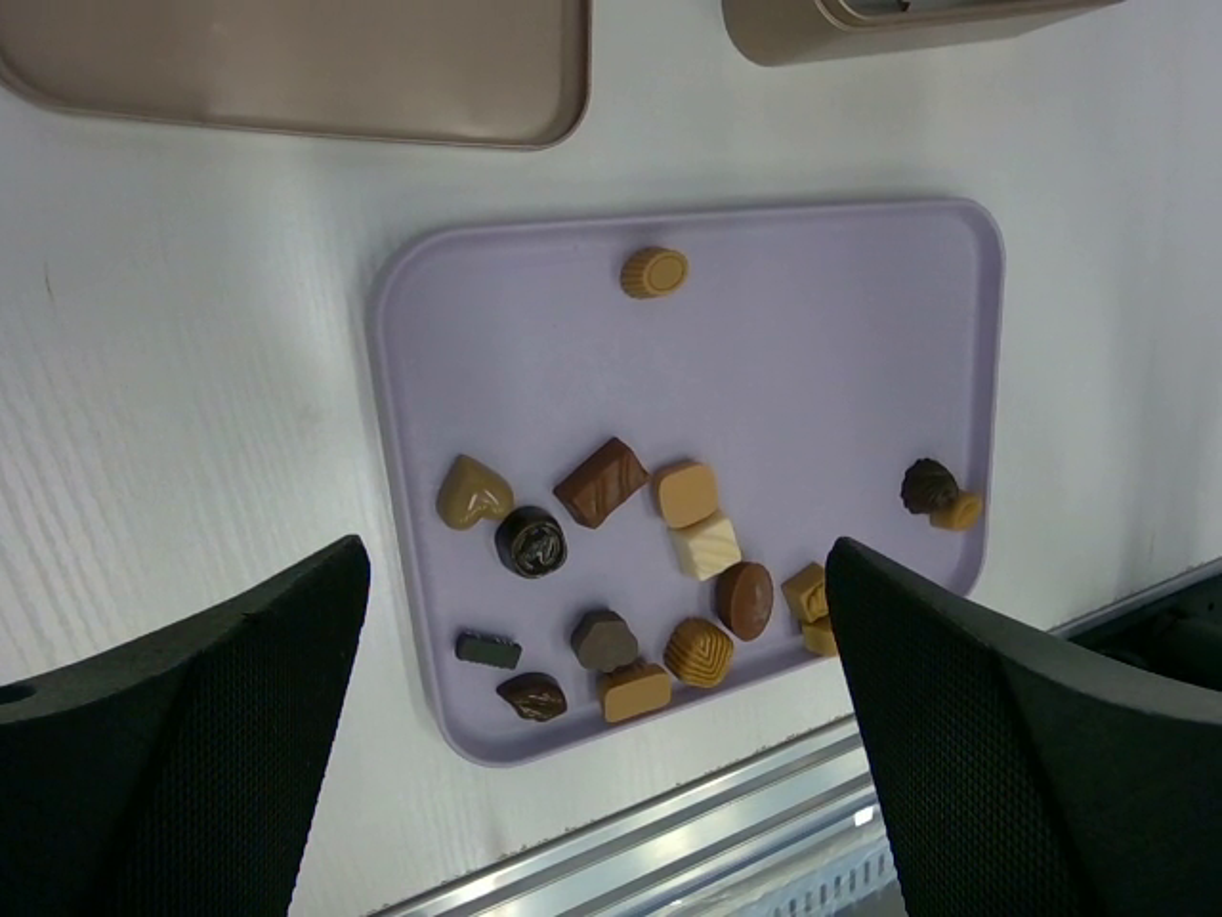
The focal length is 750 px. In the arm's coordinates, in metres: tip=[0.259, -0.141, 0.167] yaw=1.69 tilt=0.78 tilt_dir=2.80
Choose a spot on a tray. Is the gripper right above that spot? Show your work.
Tray: pixel (821, 354)
Going straight down, the gripper lands at: (437, 439)
Offset right in the picture ≈ 0.179 m
Offset up in the picture ≈ 0.029 m
Picture right, in the arm's axes = (cos(yaw), sin(yaw)) = (cos(1.69), sin(1.69)) = (-0.119, 0.993)
Picture up, in the arm's axes = (-sin(yaw), cos(yaw)) = (-0.993, -0.119)
Move = offset right × picture right + offset up × picture up = 0.179 × (-0.119, 0.993) + 0.029 × (-0.993, -0.119) = (-0.050, 0.174) m
Goal = tip + move = (0.259, -0.141) + (-0.050, 0.174) = (0.209, 0.033) m
Distance to move = √((-0.050)² + 0.174²) = 0.181 m
Lined up (within 0.02 m)? 0.181 ≥ 0.02, so no
